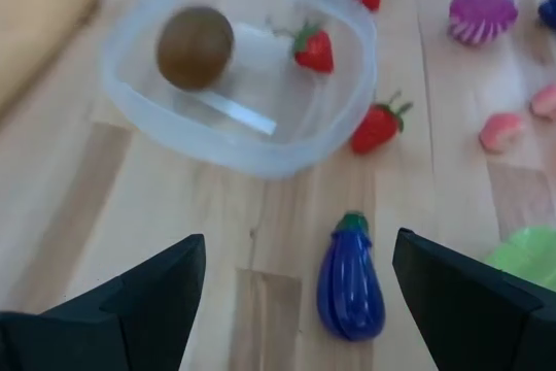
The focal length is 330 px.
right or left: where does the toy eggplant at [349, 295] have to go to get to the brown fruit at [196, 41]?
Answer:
left
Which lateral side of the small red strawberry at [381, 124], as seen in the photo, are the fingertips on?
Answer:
left
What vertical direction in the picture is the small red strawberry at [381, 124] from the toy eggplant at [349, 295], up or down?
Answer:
up
